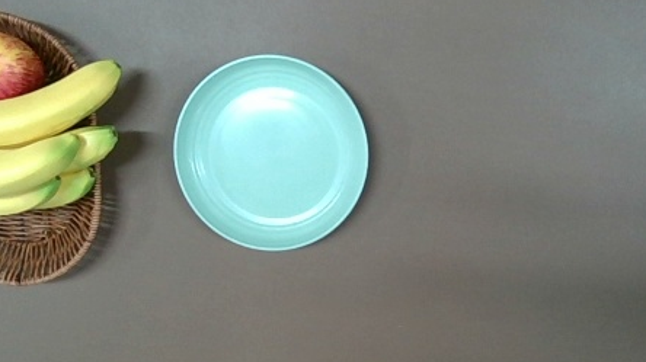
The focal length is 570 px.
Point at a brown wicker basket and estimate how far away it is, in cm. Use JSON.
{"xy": [31, 247], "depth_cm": 61.9}
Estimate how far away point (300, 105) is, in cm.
58.1
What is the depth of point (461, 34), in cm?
56.5
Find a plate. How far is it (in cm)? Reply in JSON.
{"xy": [271, 153], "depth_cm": 59.3}
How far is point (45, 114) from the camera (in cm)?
51.5
